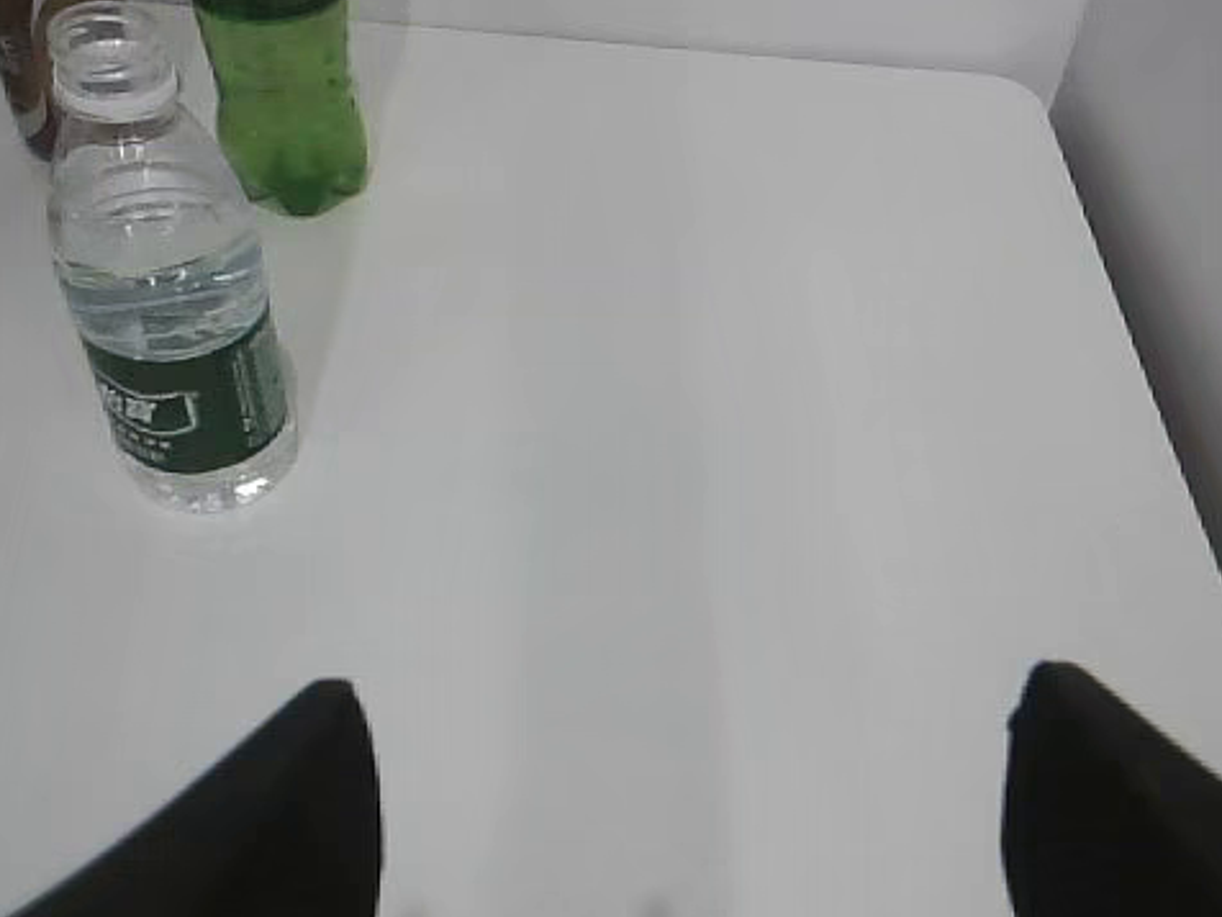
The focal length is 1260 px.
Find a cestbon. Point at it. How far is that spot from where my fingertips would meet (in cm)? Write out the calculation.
Where the fingertips would meet: at (702, 772), depth ≈ 12.1 cm
Cestbon: at (163, 273), depth ≈ 35.9 cm
Ahead = object depth - fingertip depth = 35.9 - 12.1 = 23.8 cm
Right of the fingertips ≈ -15.5 cm
Down from the fingertips ≈ -9.2 cm
Total distance = sqrt(ahead^2 + right^2 + down^2) = sqrt(23.8^2 + (-15.5)^2 + (-9.2)^2) = 29.9 cm
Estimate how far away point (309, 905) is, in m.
0.10
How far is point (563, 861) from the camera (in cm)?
36.7
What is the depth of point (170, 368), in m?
0.38
